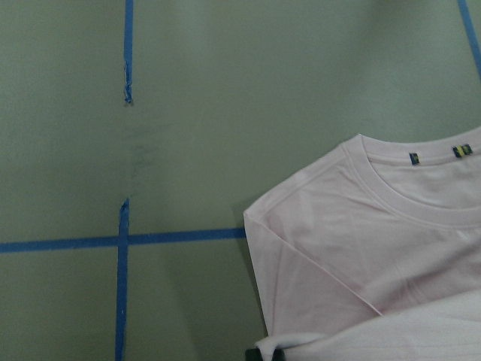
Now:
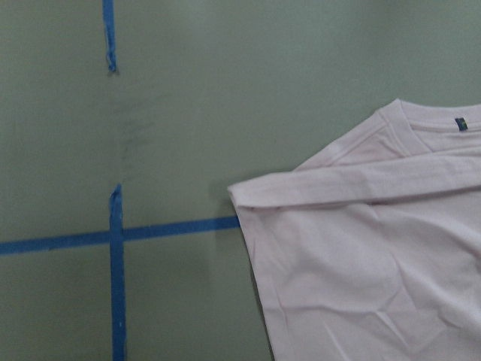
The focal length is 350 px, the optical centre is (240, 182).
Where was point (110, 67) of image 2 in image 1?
[127, 98]
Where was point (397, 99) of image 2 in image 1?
[359, 134]
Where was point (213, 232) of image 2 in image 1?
[197, 240]
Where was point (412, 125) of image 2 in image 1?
[370, 159]
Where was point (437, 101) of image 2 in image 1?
[395, 138]
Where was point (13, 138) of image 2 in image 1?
[50, 157]
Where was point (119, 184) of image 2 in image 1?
[127, 198]
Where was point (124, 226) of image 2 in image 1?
[130, 233]
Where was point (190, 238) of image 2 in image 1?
[179, 243]
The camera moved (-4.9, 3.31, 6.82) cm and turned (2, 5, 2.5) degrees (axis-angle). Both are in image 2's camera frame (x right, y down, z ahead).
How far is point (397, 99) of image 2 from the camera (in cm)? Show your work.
Same point in image 1: (359, 134)
Lens distortion: small
Corrected for the turn = (359, 134) rotated by (-2, -5, -2.5) degrees = (324, 143)
Disparity in x = 324 - 397 = -73 px
Pixels from centre = 324 - 240 = 84 px
Depth = (focal length * move right - pixels from centre * move ahead) / disparity = (350 * (-4.9) - 84 * 6.82) / (-73) = (-1715 - 572.88) / (-73) = -2287.88 / (-73) = 31.3 cm
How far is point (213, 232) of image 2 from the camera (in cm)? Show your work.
Same point in image 1: (197, 240)
Lens distortion: small
Corrected for the turn = (197, 240) rotated by (-2, -5, -2.5) degrees = (168, 256)
Disparity in x = 168 - 213 = -45 px
Pixels from centre = 168 - 240 = -72 px
Depth = (focal length * move right - pixels from centre * move ahead) / disparity = (350 * (-4.9) - (-72) * 6.82) / (-45) = (-1715 - (-491.04)) / (-45) = -1223.96 / (-45) = 27.2 cm
